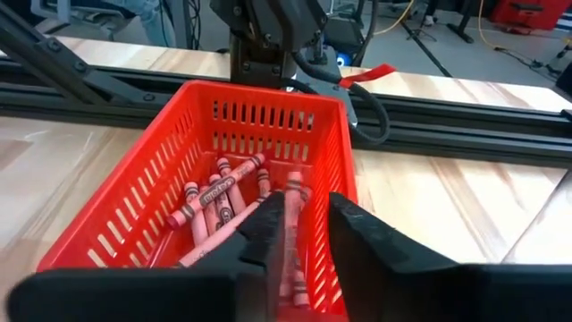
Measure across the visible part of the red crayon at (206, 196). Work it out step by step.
Real span ~ 8.0 cm
Opposite edges: (169, 225), (263, 154)
Span in the image = sqrt((263 - 169)**2 + (225 - 154)**2) = 118 px
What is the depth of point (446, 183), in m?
0.23
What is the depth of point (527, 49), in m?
3.38
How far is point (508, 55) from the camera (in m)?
3.20
